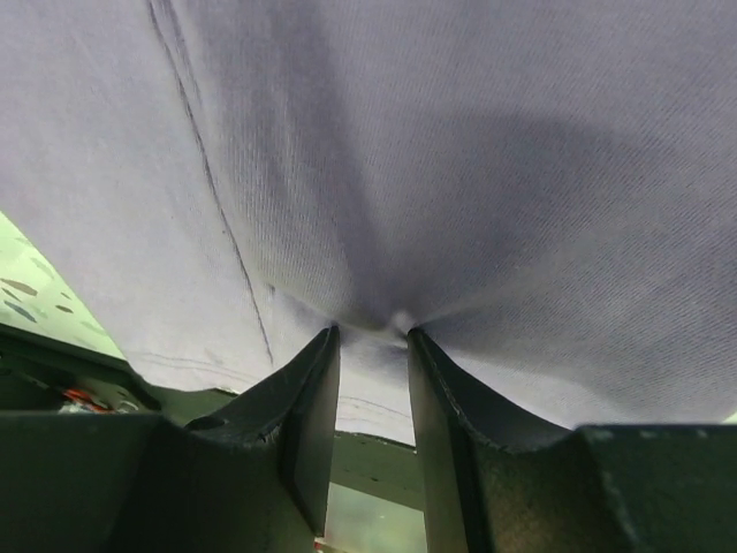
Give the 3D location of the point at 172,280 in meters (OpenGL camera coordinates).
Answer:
(-0.076, 0.001, -0.168)

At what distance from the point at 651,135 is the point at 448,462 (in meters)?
0.064

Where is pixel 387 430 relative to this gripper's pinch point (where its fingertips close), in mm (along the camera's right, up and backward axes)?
(6, -53, -71)

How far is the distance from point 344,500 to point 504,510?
0.349m

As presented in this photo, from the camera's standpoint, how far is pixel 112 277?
0.181 metres

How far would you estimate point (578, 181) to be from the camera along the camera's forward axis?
0.282 ft

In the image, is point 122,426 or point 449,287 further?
point 449,287

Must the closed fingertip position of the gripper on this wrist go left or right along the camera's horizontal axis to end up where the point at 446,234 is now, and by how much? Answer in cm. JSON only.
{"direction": "right", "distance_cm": 1.7}

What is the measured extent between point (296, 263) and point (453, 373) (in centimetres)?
5.6

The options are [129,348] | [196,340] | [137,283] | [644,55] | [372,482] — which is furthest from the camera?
[372,482]

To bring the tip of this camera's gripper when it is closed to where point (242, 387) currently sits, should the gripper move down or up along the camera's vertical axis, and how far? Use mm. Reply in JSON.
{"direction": "down", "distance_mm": 37}

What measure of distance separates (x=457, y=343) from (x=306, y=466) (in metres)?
0.069

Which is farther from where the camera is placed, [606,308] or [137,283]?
[137,283]

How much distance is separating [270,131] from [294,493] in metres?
0.073

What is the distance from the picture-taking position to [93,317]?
0.231 metres

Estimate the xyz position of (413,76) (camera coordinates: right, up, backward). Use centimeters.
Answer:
(0.6, 3.7, -8.0)

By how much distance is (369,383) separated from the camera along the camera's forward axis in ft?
0.590

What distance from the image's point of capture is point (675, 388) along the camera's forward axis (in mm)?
122

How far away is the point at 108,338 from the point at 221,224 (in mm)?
167

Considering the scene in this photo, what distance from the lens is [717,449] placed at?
3.2 cm

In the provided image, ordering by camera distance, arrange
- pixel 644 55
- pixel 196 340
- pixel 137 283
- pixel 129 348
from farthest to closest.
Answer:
1. pixel 129 348
2. pixel 196 340
3. pixel 137 283
4. pixel 644 55

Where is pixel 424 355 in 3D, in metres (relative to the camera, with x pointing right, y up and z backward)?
(0.012, -0.018, -0.117)

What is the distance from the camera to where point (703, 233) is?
8.7cm

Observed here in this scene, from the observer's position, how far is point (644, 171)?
0.081 m

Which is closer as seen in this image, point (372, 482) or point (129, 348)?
point (129, 348)

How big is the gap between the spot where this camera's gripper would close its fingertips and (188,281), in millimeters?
72

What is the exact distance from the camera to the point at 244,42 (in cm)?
8.4
